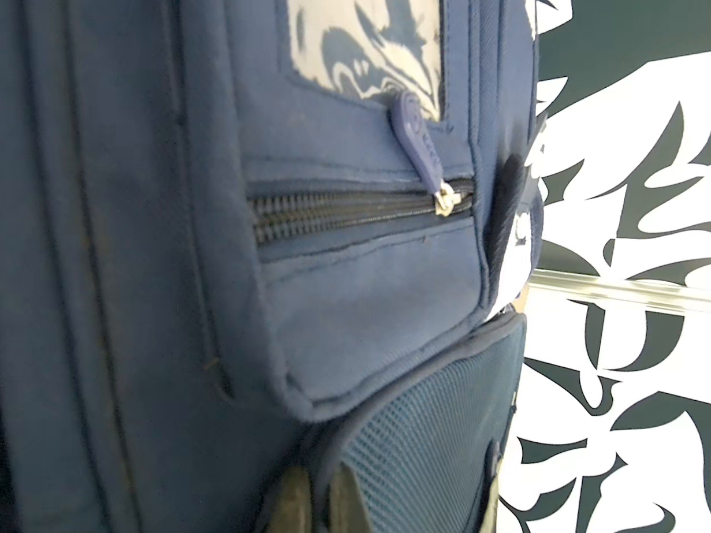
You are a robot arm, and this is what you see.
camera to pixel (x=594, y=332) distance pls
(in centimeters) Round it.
Approximately 78 cm
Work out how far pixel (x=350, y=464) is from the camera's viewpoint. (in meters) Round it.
Approximately 0.09 m
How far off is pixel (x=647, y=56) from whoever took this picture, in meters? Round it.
Approximately 0.40 m
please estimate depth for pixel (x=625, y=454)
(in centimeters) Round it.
Approximately 69 cm
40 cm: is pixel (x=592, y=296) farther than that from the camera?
Yes
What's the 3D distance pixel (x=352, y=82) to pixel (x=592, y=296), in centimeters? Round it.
Approximately 84 cm
